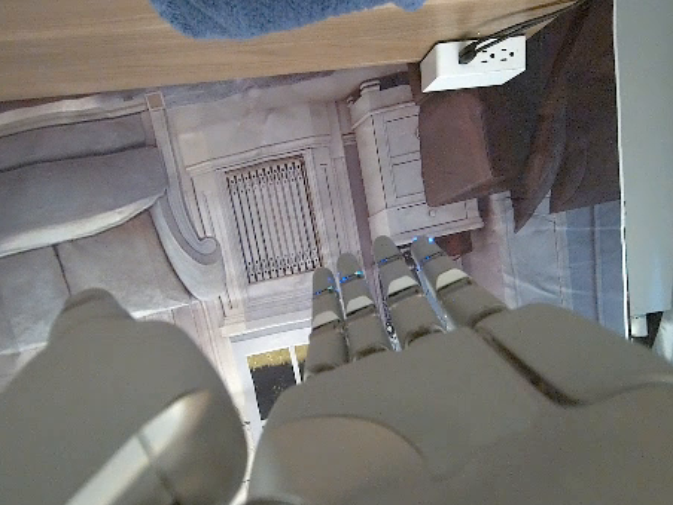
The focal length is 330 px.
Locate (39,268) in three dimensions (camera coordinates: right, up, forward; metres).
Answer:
(-0.499, -0.026, 0.532)

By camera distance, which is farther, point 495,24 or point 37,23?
point 495,24

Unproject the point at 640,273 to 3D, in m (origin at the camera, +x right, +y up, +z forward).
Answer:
(1.437, -0.095, 1.636)

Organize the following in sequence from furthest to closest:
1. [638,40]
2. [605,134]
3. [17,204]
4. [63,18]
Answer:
[638,40], [605,134], [17,204], [63,18]

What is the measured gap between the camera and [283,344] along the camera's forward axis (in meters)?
0.604

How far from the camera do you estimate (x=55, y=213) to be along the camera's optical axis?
531 millimetres

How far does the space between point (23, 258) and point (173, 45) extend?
416 mm

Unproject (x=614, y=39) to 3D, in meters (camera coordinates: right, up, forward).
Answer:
(0.468, 0.330, 0.597)

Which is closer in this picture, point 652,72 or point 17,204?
point 17,204

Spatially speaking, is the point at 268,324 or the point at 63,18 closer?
the point at 63,18

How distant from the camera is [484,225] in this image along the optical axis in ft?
2.112

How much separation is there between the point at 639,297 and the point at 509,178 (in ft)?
5.112

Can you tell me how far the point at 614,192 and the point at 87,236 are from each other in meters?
0.951

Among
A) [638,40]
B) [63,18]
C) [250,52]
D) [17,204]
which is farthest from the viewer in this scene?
[638,40]

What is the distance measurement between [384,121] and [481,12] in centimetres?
19.0

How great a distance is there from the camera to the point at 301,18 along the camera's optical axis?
0.188 meters

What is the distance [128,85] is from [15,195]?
0.251 m

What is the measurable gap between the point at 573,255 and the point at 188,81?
76.2cm

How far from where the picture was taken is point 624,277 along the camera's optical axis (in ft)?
2.243

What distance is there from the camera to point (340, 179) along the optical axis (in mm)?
595

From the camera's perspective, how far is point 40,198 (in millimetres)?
526

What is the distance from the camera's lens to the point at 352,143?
1.953 ft

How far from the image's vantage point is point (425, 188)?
0.612 metres
